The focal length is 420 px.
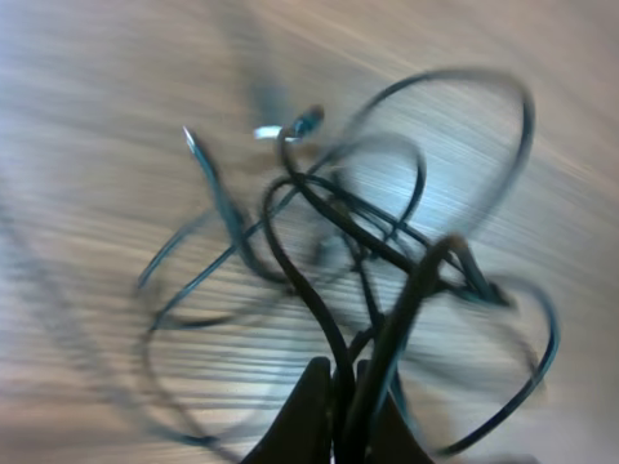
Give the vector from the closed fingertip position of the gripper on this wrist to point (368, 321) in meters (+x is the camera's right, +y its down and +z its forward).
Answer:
(0.037, 0.033, 0.216)

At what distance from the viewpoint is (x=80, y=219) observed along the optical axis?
0.713ft

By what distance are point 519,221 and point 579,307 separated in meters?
0.16

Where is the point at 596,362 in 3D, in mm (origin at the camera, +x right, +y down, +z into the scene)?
(345, 158, 471)

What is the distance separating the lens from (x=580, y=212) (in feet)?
1.18

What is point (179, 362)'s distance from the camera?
267 mm

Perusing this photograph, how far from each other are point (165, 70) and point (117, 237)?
89 mm

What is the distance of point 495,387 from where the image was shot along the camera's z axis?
1.341 ft

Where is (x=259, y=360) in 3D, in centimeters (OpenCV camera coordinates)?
(-3.3, 8.8, 28.9)

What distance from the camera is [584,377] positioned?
47.3 centimetres

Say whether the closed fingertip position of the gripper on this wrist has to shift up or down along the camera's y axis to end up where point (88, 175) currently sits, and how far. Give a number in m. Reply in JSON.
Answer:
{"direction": "up", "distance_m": 0.061}

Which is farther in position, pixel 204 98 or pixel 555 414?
pixel 555 414

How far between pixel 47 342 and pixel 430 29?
0.28 metres

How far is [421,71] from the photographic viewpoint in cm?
25.4

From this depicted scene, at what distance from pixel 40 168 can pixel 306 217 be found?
0.449 ft

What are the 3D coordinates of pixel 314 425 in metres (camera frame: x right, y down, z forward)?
(0.001, 0.030, 0.064)

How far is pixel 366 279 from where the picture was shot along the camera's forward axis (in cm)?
29.5

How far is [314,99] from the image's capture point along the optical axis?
23.7cm

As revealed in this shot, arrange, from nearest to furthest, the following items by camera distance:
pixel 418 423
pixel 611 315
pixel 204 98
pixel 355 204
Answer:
pixel 204 98 → pixel 355 204 → pixel 418 423 → pixel 611 315

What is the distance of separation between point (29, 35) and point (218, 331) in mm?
179

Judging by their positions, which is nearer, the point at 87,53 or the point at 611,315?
the point at 87,53

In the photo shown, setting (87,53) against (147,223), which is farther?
(147,223)

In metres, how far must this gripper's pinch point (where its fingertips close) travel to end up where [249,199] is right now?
0.16

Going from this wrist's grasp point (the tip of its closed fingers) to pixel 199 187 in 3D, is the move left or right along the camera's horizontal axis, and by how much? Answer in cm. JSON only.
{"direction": "left", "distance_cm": 6.6}

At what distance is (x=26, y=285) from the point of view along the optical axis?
220mm

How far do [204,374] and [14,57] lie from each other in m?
0.20

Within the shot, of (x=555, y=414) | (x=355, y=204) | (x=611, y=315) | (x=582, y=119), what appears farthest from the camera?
(x=555, y=414)
